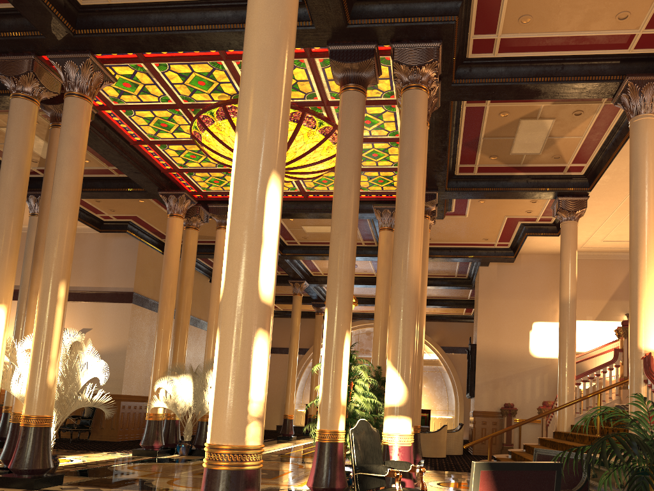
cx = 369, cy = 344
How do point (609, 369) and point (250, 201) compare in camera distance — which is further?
point (609, 369)

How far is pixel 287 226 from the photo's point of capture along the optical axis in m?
15.5

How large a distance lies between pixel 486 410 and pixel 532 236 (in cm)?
552

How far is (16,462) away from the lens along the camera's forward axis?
7.08 m

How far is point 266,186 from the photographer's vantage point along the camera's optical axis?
11.8 ft

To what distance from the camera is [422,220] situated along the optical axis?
7908 millimetres

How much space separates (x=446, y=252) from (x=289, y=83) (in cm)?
1340

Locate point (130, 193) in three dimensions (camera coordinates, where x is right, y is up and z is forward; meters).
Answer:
(-5.58, 3.48, 12.78)

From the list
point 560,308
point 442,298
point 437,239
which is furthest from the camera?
point 442,298

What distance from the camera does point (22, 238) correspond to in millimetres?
16950

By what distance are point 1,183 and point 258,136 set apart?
6049 millimetres

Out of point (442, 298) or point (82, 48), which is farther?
point (442, 298)

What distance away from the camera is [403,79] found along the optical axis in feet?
23.8

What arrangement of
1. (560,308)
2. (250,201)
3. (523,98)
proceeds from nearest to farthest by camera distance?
(250,201)
(523,98)
(560,308)

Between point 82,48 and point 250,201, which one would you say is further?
point 82,48

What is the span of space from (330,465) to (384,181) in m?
7.48

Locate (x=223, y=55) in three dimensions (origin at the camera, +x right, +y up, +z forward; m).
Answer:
(-2.17, 4.15, 7.97)

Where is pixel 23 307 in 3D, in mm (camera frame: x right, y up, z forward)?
(-7952, 853, 12690)

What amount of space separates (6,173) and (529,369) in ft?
46.1

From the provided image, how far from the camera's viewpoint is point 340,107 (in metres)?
7.36

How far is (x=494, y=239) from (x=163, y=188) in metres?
8.89

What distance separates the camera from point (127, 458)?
37.3ft

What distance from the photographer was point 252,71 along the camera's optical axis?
12.1 ft
